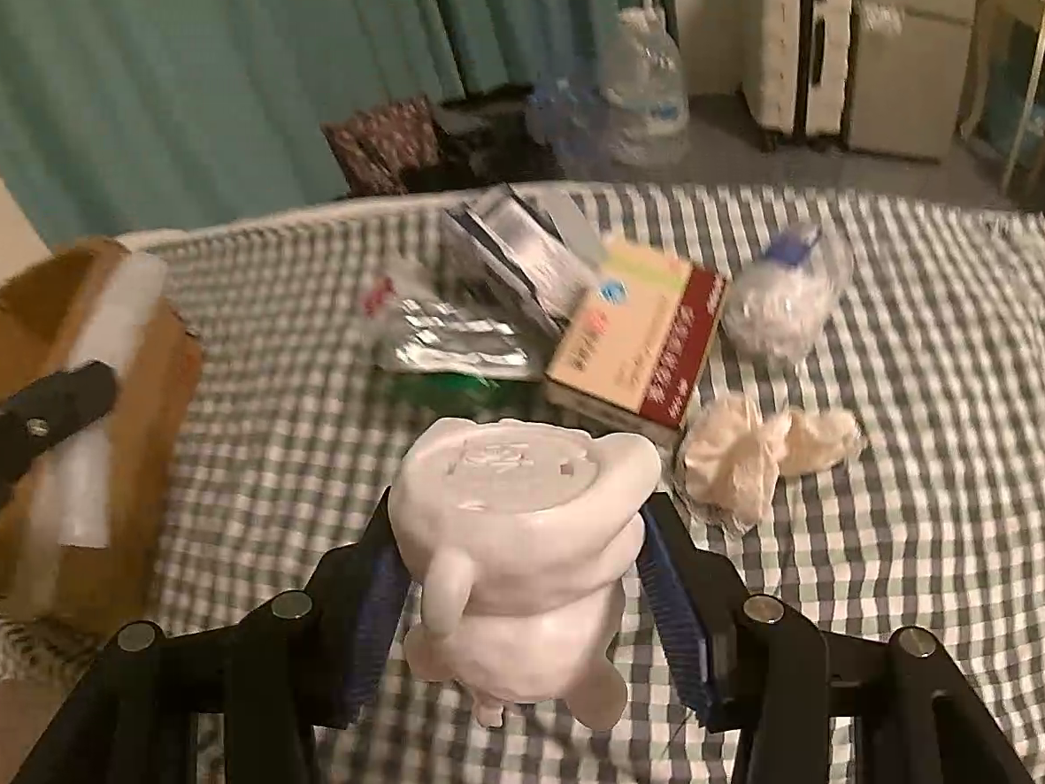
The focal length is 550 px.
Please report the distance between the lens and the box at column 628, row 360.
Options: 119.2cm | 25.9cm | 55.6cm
25.9cm
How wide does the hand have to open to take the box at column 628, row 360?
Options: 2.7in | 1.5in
2.7in
